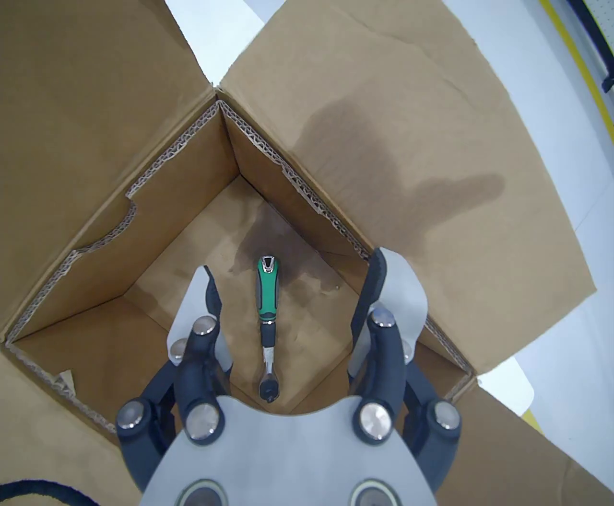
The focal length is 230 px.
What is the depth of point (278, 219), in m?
0.304
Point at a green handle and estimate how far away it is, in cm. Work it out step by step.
Location: (265, 292)
Edges: (267, 255), (267, 321)
Size in pixels = 321 - 255 = 66 px
Actual size ≈ 8.3 cm
Distance = focal length * actual size / size in pixels = 230 * 8.3 / 66 = 28.9 cm
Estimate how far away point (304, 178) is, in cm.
15.4
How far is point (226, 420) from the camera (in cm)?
5.8
